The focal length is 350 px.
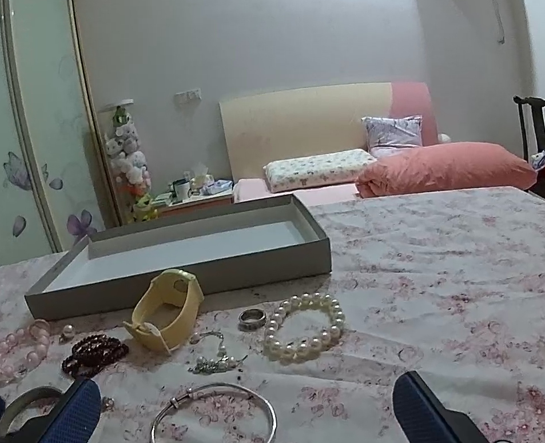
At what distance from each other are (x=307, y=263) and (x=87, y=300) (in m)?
0.221

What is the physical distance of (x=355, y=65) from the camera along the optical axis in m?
2.258

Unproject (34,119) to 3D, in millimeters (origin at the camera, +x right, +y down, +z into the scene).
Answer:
(-1195, -577, 1464)

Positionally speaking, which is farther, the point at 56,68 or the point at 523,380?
the point at 56,68

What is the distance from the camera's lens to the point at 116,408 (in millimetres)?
188

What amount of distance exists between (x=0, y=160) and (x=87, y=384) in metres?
1.616

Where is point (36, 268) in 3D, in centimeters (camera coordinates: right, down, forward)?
(-40.1, 6.7, 50.1)

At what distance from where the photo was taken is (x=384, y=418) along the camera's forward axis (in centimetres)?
16.0

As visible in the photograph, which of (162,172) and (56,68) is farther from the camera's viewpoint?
(162,172)

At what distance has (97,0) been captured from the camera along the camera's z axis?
1967 mm

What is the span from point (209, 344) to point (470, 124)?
283.1 cm

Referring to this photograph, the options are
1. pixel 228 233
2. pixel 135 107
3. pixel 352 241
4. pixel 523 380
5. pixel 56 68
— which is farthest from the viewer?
pixel 135 107

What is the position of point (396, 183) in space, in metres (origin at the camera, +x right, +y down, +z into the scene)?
(0.443, -0.144, 1.211)

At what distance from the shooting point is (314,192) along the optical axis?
1.843m

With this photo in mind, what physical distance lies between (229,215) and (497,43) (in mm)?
3024

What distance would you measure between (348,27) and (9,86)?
210.7 cm

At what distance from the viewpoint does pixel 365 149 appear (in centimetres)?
232.3

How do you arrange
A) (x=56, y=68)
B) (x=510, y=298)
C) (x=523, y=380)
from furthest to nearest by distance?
(x=56, y=68), (x=510, y=298), (x=523, y=380)

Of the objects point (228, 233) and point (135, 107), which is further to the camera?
point (135, 107)

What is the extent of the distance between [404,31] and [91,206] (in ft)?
8.132

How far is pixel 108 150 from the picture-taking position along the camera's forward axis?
2077 mm

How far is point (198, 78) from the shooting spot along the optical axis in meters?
2.214

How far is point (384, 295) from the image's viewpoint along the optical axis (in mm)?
279
